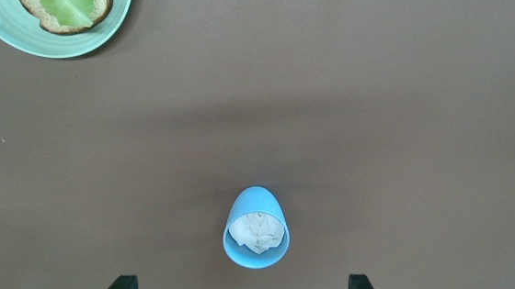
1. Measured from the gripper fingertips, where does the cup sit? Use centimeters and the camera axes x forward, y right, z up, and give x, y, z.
28.5, -0.4, -0.3
